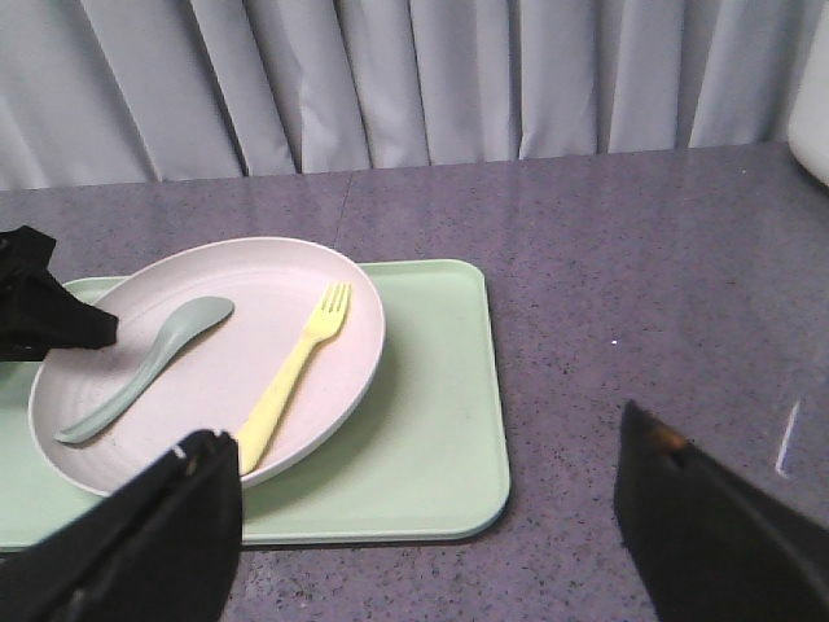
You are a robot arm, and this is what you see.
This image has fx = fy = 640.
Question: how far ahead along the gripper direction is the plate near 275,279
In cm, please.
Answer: 39.3 centimeters

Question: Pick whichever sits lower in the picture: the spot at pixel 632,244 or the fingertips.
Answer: The fingertips

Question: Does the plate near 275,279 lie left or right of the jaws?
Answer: Left

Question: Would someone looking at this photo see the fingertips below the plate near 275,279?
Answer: Yes

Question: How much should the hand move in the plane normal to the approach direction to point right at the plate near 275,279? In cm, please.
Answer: Left by 11.6 centimeters and down by 9.9 centimeters

